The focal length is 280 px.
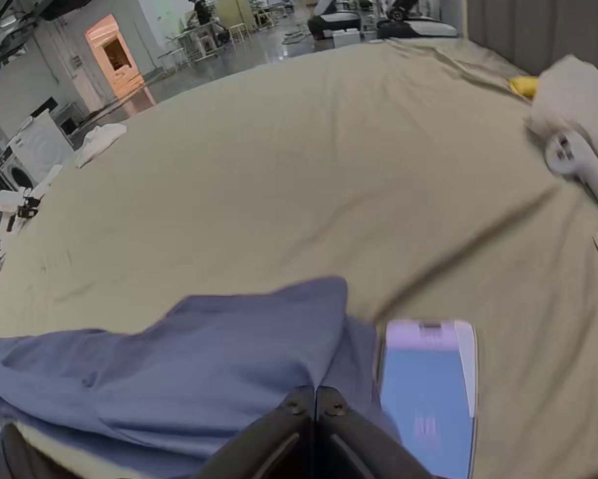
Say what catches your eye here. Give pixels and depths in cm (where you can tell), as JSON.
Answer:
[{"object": "shirt", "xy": [178, 369]}, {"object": "controller", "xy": [579, 165]}, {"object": "phone", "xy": [428, 400], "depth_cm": 15.0}]

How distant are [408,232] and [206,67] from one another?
17.170 feet

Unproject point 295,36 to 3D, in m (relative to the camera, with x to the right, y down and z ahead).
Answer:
(-0.111, -3.342, 3.829)

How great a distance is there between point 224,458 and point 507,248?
0.880ft

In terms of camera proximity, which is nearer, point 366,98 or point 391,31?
point 366,98

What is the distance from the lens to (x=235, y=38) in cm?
525.1

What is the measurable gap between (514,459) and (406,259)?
7.32 inches

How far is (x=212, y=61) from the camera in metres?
4.46

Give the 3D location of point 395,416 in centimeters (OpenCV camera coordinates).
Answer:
(6.3, 11.6, 15.0)

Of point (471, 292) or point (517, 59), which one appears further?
point (517, 59)

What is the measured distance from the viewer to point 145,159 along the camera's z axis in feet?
1.86

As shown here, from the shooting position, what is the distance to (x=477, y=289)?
0.20 m

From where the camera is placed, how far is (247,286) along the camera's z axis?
0.26 meters

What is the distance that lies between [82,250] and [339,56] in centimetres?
82.6

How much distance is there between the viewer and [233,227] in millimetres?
321

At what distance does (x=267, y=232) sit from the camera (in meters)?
0.30

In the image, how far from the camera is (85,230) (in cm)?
45.2

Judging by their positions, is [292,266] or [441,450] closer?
[441,450]
